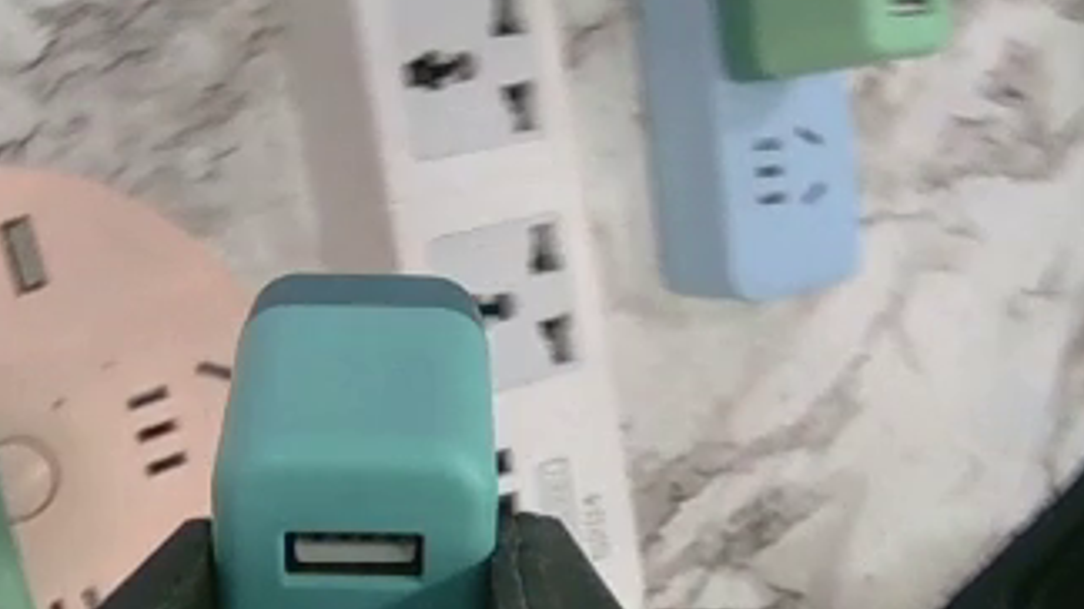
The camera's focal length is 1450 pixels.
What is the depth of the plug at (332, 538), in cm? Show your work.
Physical size: about 2.4 cm
Endpoints: (215, 538), (493, 538)
Apparent size = 493 - 215 = 278 px
Distance = focal length * physical size / apparent size = 1450 * 2.4 / 278 = 12.5 cm
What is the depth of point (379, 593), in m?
0.128
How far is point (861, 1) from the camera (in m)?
0.295
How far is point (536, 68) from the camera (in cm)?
30.3
